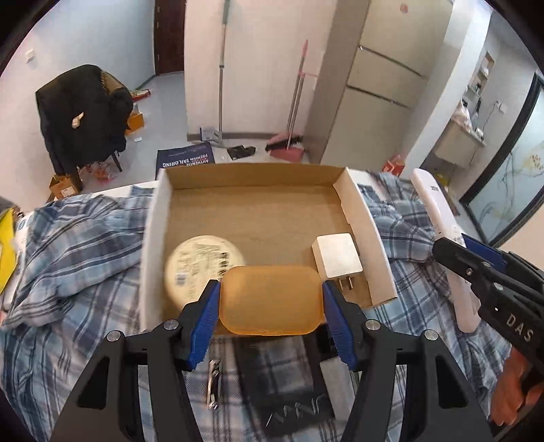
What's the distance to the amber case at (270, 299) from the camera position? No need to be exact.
0.11 m.
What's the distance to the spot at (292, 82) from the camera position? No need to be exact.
1.19 m.
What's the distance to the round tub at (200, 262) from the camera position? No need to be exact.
0.16 m.
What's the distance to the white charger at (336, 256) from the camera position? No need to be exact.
0.21 m.
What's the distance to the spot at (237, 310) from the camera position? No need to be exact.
0.11 m.
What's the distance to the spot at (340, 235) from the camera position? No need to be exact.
0.23 m.
